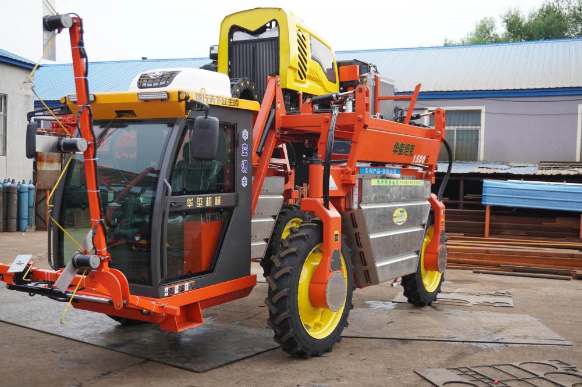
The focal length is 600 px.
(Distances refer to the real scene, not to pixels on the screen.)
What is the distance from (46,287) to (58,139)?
3.79 ft

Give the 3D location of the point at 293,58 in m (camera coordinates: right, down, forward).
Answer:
(0.03, -1.44, 6.42)

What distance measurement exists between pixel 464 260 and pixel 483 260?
342 millimetres

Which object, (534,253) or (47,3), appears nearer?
(47,3)

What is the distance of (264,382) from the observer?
4758 mm

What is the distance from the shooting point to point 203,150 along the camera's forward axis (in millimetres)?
4453

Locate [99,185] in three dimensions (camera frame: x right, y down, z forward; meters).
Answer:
(-1.56, -0.07, 4.95)

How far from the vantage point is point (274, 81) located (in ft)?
20.3

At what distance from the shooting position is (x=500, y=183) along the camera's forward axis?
13758mm

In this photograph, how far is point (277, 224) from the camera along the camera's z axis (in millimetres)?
6344

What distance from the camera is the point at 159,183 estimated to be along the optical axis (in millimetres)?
4719

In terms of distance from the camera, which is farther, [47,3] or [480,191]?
[480,191]

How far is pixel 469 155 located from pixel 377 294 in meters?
11.1

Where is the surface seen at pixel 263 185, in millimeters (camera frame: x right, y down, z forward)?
(-271, -84, 6047)

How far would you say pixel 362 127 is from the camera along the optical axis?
5.99 meters

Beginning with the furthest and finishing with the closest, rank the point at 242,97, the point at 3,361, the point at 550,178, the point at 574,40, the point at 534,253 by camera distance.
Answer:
the point at 574,40 > the point at 550,178 > the point at 534,253 > the point at 242,97 > the point at 3,361

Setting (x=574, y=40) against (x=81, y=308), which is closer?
(x=81, y=308)

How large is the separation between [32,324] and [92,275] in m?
2.38

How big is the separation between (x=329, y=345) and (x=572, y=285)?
5.93m

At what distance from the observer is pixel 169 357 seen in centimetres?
537

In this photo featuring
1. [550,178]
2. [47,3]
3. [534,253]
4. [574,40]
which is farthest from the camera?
[574,40]

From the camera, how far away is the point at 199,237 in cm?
513

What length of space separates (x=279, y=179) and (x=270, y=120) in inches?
24.9
